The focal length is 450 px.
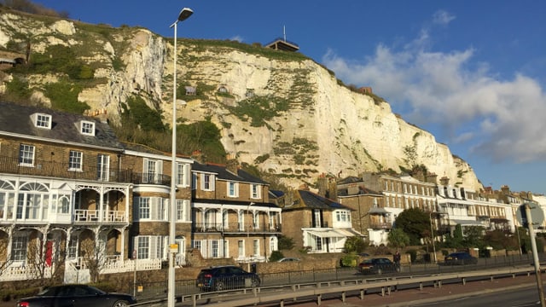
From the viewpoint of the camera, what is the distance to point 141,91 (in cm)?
7581

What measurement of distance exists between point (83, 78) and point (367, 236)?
46836mm

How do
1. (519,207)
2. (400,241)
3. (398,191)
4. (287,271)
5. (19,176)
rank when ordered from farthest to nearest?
(398,191) > (400,241) > (287,271) > (19,176) > (519,207)

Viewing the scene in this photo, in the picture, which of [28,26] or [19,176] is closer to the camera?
[19,176]

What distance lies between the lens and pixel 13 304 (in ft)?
69.7

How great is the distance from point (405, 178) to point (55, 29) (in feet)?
205

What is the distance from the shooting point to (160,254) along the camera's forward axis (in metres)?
33.5

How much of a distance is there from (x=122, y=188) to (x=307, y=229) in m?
22.5

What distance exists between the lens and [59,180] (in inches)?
1132

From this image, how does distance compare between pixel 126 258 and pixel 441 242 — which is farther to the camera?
pixel 441 242

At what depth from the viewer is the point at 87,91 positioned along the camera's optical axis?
64062mm

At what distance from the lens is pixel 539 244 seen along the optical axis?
2479 inches

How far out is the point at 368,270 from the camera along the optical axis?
113ft

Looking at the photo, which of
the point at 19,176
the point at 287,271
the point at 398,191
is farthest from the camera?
the point at 398,191

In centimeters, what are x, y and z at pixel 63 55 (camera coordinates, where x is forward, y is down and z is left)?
(7012, -1529, 3279)

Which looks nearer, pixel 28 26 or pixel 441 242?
pixel 441 242

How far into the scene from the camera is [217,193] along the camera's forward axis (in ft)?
135

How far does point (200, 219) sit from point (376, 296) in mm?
21929

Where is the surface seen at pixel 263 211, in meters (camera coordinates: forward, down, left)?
(44.75, 5.84, 0.98)

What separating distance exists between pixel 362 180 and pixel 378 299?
44.0m

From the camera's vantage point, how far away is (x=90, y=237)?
30.9 meters

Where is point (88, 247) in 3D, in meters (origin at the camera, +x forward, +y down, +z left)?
(30.27, 6.37, 12.48)

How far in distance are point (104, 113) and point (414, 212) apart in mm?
39081
